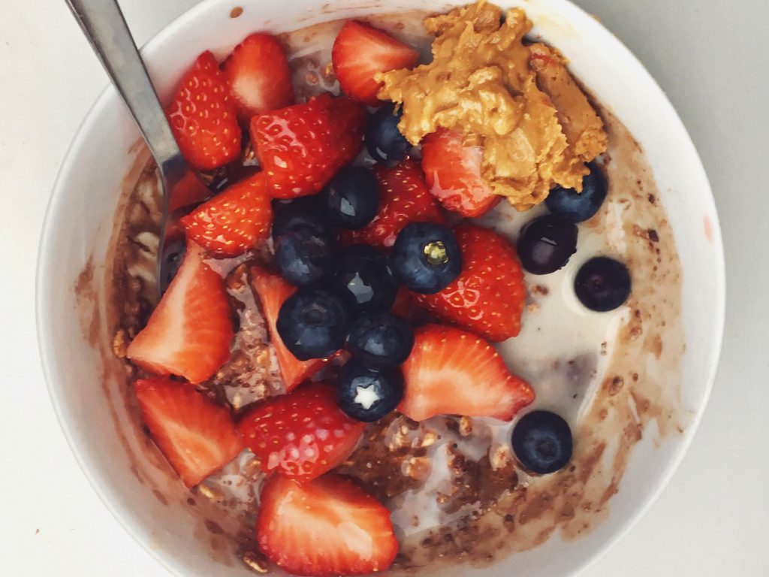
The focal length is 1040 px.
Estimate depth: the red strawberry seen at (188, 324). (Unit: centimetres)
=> Roughly 23.8 centimetres
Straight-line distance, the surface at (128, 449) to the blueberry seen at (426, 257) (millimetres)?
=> Roughly 81 millimetres
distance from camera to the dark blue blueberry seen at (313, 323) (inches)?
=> Roughly 8.9 inches
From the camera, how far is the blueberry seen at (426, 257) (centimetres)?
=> Roughly 22.5 centimetres
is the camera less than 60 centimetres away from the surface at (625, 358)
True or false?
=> True
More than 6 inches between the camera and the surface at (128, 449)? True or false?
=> True
